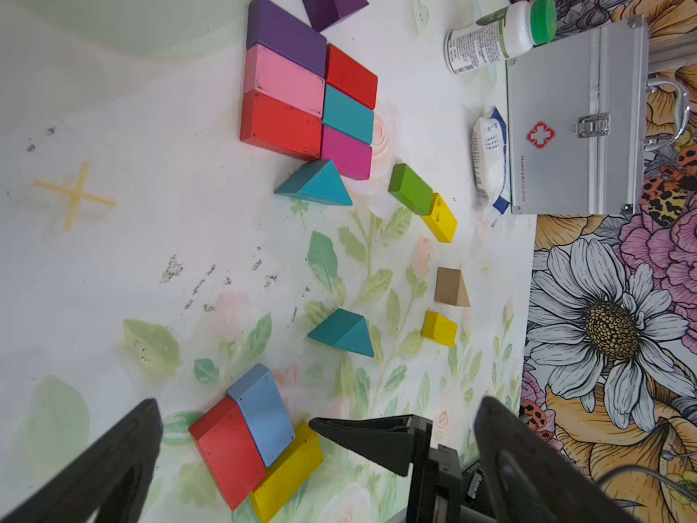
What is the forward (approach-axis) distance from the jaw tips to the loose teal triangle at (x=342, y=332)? ~13.6 cm.
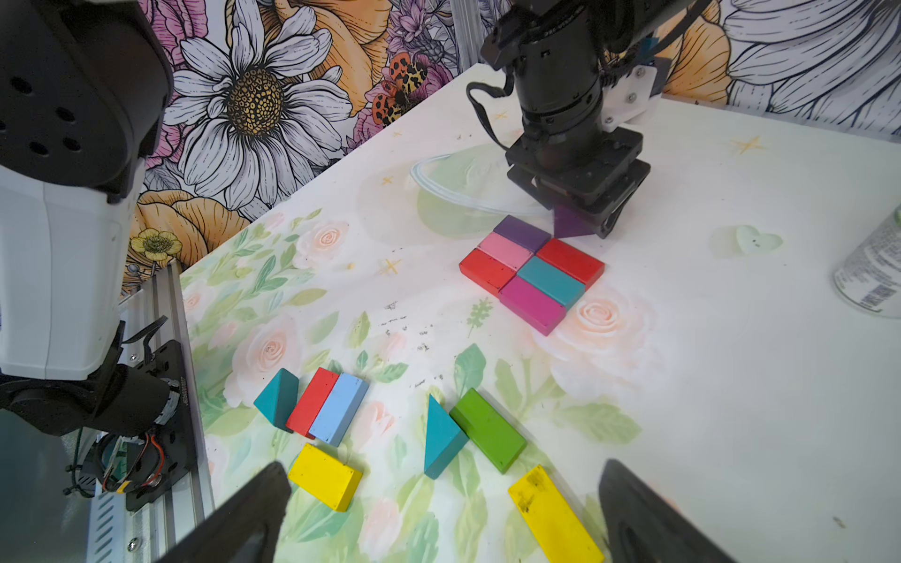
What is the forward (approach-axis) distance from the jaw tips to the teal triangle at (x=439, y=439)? ~10.8 cm.
